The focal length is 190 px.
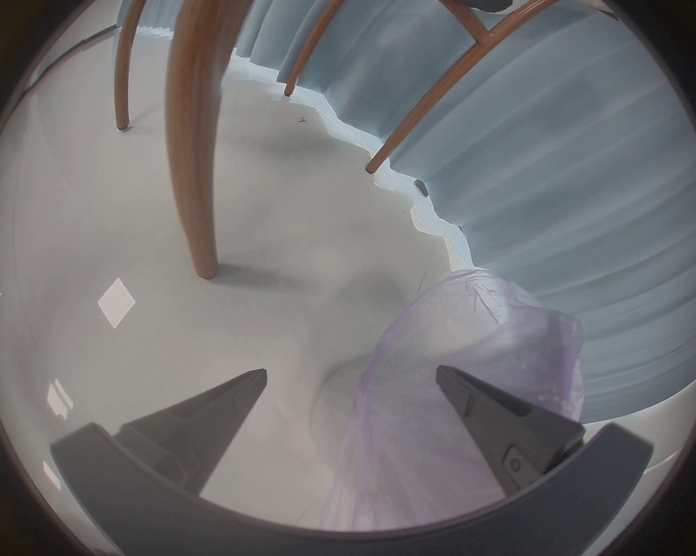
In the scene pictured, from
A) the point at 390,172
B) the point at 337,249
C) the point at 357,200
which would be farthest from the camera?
the point at 390,172

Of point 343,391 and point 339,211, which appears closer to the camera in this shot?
point 343,391

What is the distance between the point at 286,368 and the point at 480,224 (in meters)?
0.587

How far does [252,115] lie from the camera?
35.9 cm

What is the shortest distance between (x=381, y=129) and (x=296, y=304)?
536mm

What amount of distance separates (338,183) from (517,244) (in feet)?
1.820

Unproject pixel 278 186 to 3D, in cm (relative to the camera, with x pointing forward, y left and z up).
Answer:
(32.8, 13.5, 17.9)

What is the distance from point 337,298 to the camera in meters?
0.315

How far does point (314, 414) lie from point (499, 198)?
2.040 feet

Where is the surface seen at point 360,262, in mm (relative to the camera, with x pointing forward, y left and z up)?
(359, -22, 32)

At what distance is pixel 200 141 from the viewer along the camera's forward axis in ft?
0.221

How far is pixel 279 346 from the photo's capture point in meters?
0.253

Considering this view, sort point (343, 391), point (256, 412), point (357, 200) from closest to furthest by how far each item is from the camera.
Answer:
point (256, 412) < point (343, 391) < point (357, 200)

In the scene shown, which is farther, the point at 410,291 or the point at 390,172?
the point at 390,172

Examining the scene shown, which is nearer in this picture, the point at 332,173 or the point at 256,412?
the point at 256,412

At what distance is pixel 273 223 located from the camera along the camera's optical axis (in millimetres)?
303

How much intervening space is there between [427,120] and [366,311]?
1.513 ft

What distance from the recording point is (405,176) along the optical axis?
512 millimetres

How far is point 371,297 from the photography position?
0.346 meters

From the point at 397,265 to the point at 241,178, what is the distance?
361 mm

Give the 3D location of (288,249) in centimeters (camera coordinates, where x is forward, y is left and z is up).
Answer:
(30.2, 10.0, 4.9)

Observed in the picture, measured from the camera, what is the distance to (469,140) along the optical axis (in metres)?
0.336

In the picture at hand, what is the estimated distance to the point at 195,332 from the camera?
8.00 inches
